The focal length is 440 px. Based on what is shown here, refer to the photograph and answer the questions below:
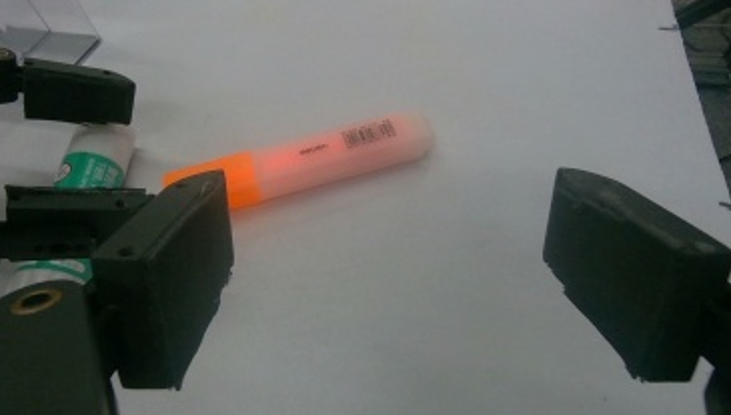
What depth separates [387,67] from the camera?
0.24m

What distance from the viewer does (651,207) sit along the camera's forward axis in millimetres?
78

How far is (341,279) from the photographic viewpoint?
173 millimetres

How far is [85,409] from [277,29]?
0.27 metres

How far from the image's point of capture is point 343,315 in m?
0.16

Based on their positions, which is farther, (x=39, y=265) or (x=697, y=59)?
(x=697, y=59)

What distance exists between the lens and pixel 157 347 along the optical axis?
0.07 meters

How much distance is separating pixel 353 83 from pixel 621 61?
0.476 feet

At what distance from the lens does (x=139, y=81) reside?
0.830 ft

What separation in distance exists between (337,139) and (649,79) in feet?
0.55

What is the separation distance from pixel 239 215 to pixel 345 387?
88 mm

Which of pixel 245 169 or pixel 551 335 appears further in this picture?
pixel 245 169

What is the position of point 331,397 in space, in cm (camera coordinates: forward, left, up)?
(14.8, 1.2, -6.4)

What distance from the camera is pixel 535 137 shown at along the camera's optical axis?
0.21 meters

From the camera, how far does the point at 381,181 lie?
0.652 feet

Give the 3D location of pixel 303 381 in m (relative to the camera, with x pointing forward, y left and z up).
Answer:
(0.152, 0.022, -0.061)

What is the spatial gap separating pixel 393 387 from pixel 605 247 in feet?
0.31

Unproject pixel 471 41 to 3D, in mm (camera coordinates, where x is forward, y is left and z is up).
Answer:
(252, -62, 97)

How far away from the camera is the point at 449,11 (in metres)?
0.27

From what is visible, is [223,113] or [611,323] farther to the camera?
[223,113]

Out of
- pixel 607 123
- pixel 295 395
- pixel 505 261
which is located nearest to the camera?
pixel 295 395

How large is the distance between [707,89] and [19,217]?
4.626ft

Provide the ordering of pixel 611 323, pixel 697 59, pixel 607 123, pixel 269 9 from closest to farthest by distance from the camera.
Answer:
1. pixel 611 323
2. pixel 607 123
3. pixel 269 9
4. pixel 697 59
